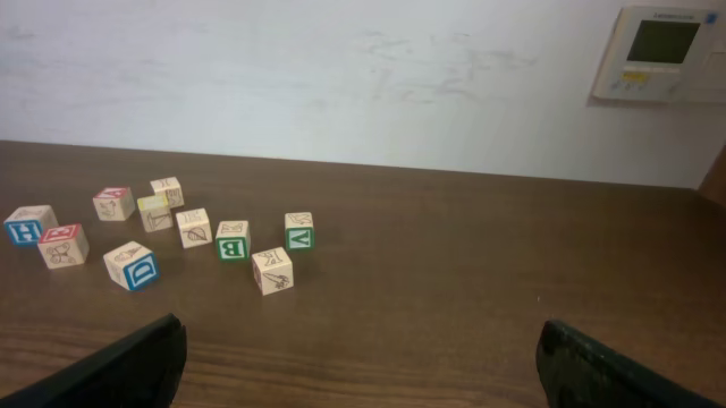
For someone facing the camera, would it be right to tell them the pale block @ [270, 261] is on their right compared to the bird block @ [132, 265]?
no
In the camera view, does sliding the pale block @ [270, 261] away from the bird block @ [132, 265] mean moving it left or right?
right
